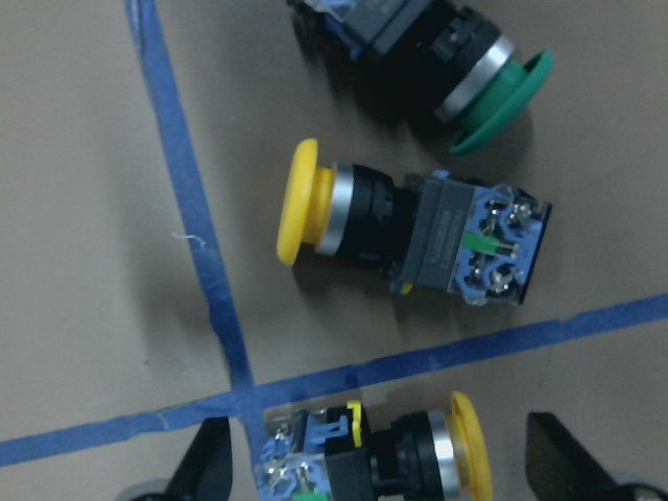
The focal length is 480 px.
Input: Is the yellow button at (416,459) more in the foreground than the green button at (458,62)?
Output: no
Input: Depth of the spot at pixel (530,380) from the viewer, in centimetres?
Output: 18.5 centimetres
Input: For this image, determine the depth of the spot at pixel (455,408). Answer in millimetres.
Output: 167 millimetres
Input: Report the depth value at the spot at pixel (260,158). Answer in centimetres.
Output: 16.4 centimetres
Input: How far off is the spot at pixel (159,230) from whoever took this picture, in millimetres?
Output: 167 millimetres
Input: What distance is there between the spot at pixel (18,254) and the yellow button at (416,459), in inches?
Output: 5.9 inches
